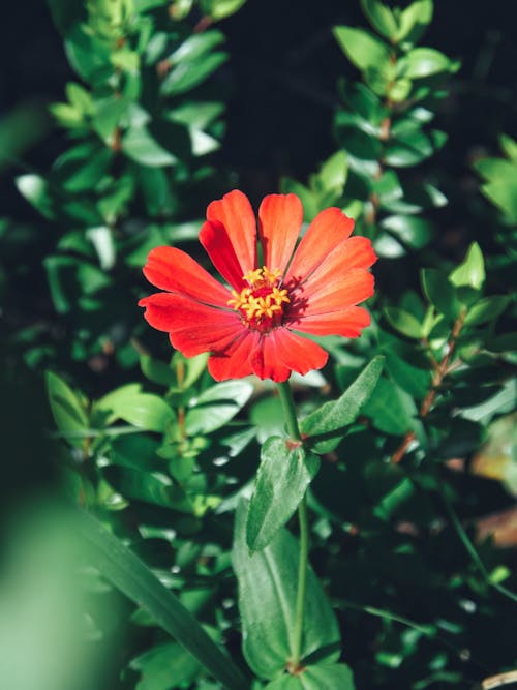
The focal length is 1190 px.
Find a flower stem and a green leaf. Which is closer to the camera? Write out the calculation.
Flower stem: pixel (303, 532), depth: about 30.0 cm
Green leaf: pixel (277, 604), depth: about 33.4 cm
Comparison: 30.0 < 33.4
Closer: flower stem
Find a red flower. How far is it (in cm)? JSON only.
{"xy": [263, 288], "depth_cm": 32.8}
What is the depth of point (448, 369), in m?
0.346
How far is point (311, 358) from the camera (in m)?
0.286
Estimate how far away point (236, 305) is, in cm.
32.5
